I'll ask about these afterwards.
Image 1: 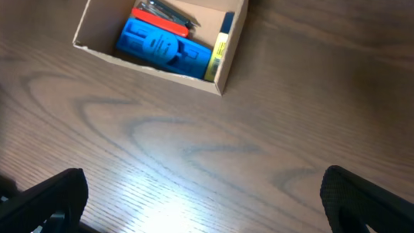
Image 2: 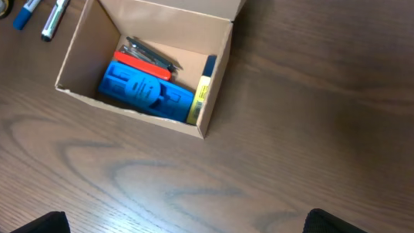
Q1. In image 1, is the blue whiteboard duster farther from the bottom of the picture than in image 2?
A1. yes

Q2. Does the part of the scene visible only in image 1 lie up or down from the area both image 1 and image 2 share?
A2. down

